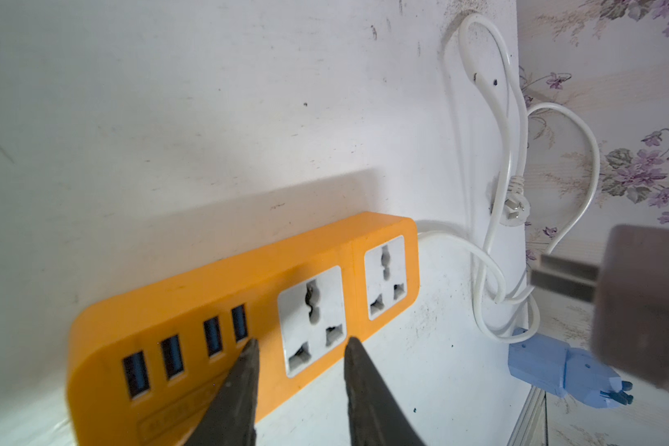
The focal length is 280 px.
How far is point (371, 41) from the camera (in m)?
0.173
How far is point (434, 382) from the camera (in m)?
0.243
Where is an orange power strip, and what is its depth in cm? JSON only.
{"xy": [320, 287], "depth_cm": 11.5}
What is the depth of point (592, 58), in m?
0.366
